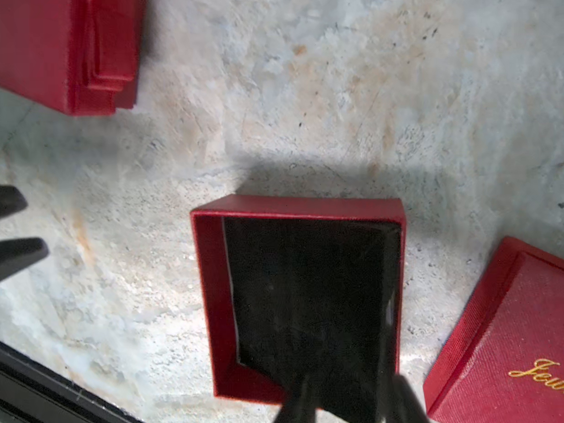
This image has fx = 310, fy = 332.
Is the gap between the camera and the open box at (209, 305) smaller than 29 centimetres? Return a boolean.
true
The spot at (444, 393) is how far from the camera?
12.4 centimetres
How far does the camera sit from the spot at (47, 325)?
21.4 centimetres
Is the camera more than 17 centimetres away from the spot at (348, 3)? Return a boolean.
false
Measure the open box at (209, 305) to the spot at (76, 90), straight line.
8.9 centimetres
